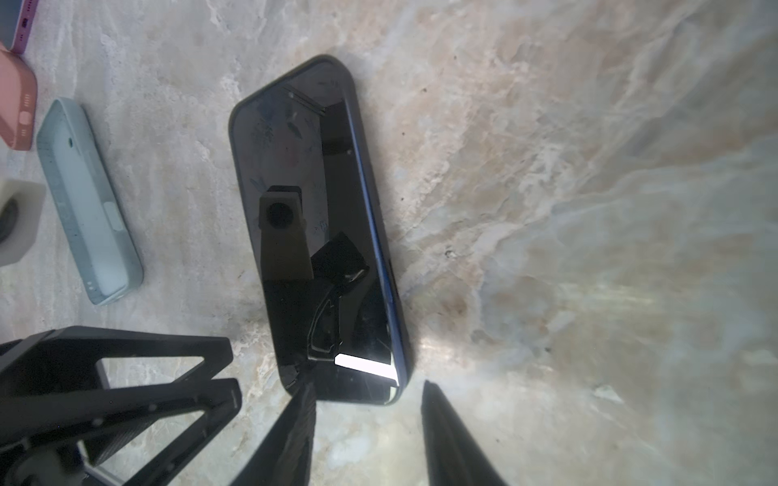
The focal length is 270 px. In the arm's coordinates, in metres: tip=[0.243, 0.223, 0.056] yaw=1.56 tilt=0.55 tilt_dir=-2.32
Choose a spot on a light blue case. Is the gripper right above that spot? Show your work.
Light blue case: pixel (103, 252)
Where the gripper would land: (398, 349)
Gap right in the picture ≈ -0.260 m
Gap up in the picture ≈ 0.028 m
Picture right, in the arm's axes = (cos(yaw), sin(yaw)) = (cos(1.56), sin(1.56)) = (0.011, 1.000)
Picture up, in the arm's axes = (-sin(yaw), cos(yaw)) = (-1.000, 0.011)
Move = gap right × picture right + gap up × picture up = -0.260 × (0.011, 1.000) + 0.028 × (-1.000, 0.011) = (-0.031, -0.260) m
New position = tip + move = (0.243, 0.223) + (-0.031, -0.260) = (0.212, -0.037) m
Length of the move = √((-0.031)² + (-0.260)²) = 0.262 m
Lined up (within 0.02 m)? 0.262 ≥ 0.02, so no
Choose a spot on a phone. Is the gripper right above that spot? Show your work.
Phone: pixel (309, 195)
Where the gripper would land: (398, 349)
Gap right in the picture ≈ -0.046 m
Gap up in the picture ≈ 0.068 m
Picture right, in the arm's axes = (cos(yaw), sin(yaw)) = (cos(1.56), sin(1.56)) = (0.011, 1.000)
Picture up, in the arm's axes = (-sin(yaw), cos(yaw)) = (-1.000, 0.011)
Move = gap right × picture right + gap up × picture up = -0.046 × (0.011, 1.000) + 0.068 × (-1.000, 0.011) = (-0.069, -0.045) m
New position = tip + move = (0.243, 0.223) + (-0.069, -0.045) = (0.174, 0.178) m
Length of the move = √((-0.069)² + (-0.045)²) = 0.082 m
Lined up (within 0.02 m)? 0.082 ≥ 0.02, so no
